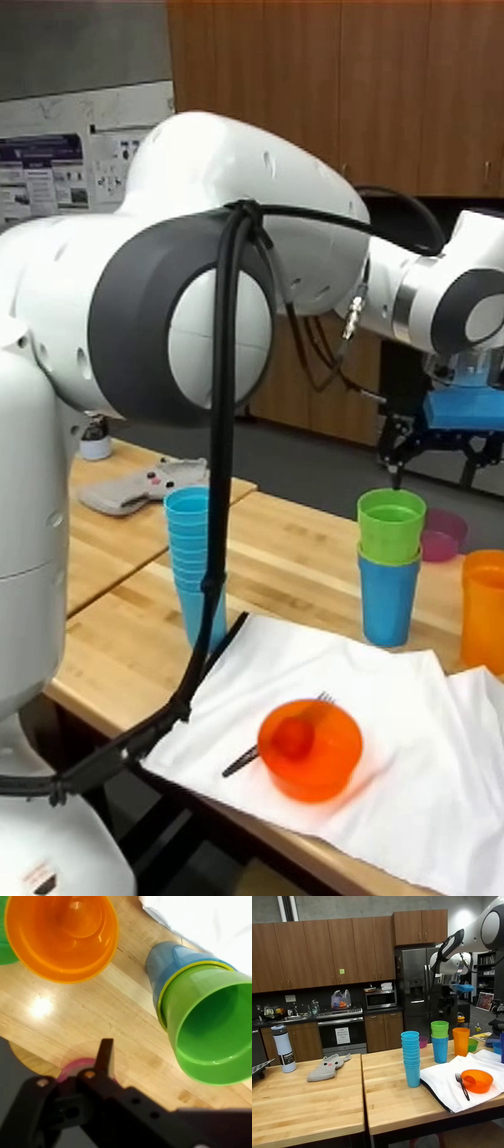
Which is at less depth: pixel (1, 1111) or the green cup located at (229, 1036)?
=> The green cup located at (229, 1036).
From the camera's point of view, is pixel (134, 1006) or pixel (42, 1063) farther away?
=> Pixel (42, 1063) is the more distant one.
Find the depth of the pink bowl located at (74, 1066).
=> It's roughly 17 inches from the lens.
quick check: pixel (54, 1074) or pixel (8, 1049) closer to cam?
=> Closer: pixel (54, 1074)
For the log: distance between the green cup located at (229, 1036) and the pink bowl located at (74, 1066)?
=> About 10 inches.
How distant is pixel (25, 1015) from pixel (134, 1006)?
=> Looks like 7 inches.
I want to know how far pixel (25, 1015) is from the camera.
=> About 16 inches.
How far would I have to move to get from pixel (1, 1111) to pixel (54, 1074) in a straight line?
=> Roughly 49 inches in a straight line.
